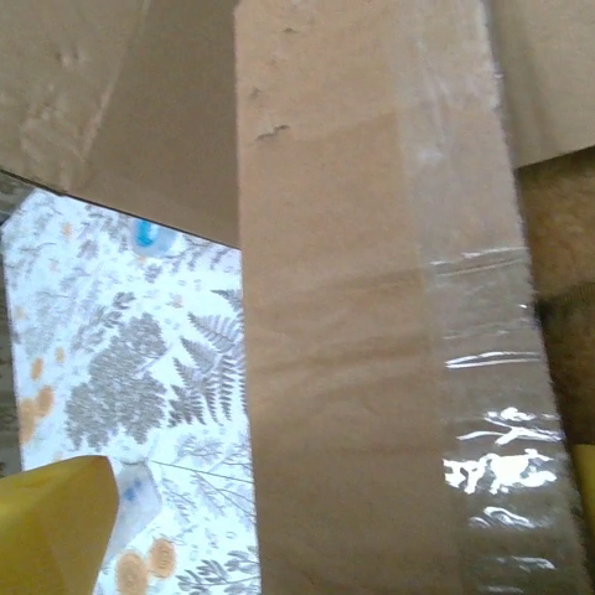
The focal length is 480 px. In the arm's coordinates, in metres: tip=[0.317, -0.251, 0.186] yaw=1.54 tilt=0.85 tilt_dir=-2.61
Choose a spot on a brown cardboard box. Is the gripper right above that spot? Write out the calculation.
Brown cardboard box: at (397, 353)
Spot straight below the gripper: (356, 469)
Gap right in the picture ≈ 0.010 m
Gap up in the picture ≈ 0.023 m
Picture right, in the arm's axes = (cos(yaw), sin(yaw)) = (cos(1.54), sin(1.54)) = (0.031, 1.000)
Picture up, in the arm's axes = (-sin(yaw), cos(yaw)) = (-1.000, 0.031)
Move = gap right × picture right + gap up × picture up = 0.010 × (0.031, 1.000) + 0.023 × (-1.000, 0.031) = (-0.023, 0.011) m
New position = tip + move = (0.317, -0.251) + (-0.023, 0.011) = (0.294, -0.240) m
Distance to move = √((-0.023)² + 0.011²) = 0.025 m
Lined up (within 0.02 m)? 0.025 ≥ 0.02, so no
